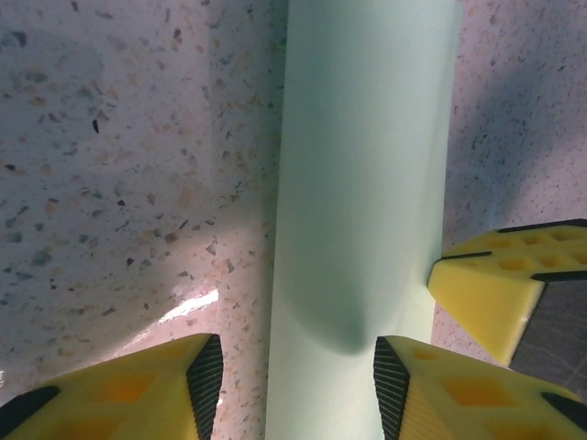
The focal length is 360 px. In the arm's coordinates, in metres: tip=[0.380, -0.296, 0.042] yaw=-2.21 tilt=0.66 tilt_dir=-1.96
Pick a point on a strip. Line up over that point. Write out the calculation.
Strip: pixel (362, 166)
Spot straight below the gripper: (243, 301)
Offset right in the picture ≈ 0.020 m
Offset up in the picture ≈ 0.046 m
Picture right, in the arm's axes = (cos(yaw), sin(yaw)) = (cos(-2.21), sin(-2.21)) = (-0.597, -0.803)
Picture up, in the arm's axes = (-sin(yaw), cos(yaw)) = (0.803, -0.597)
Move = offset right * picture right + offset up * picture up = 0.020 * (-0.597, -0.803) + 0.046 * (0.803, -0.597) = (0.025, -0.044) m
New position = tip + move = (0.380, -0.296) + (0.025, -0.044) = (0.405, -0.340) m
Length of the move = sqrt(0.025^2 + (-0.044)^2) = 0.051 m
Already lined up (within 0.02 m)? 0.051 >= 0.02, so no
